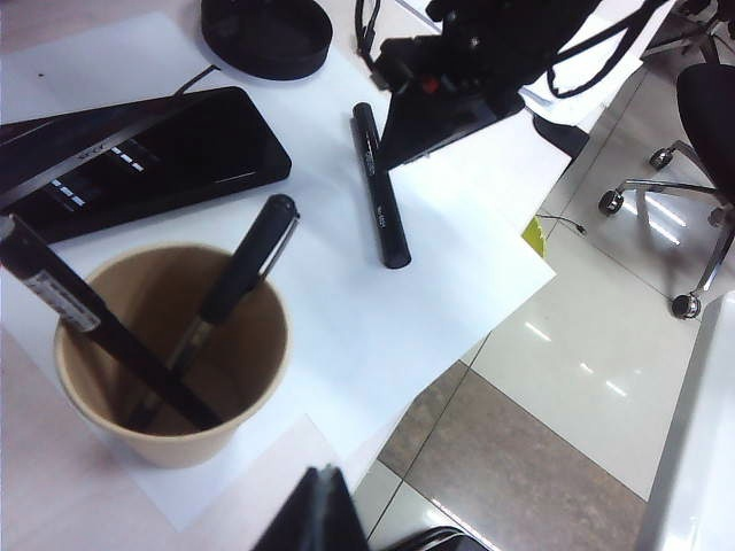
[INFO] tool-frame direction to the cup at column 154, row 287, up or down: down
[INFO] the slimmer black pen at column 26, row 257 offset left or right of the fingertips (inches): left 4
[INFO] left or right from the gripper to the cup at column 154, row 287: left
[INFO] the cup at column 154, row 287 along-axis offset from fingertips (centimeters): 11
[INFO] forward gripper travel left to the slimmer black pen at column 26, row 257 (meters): 0.07
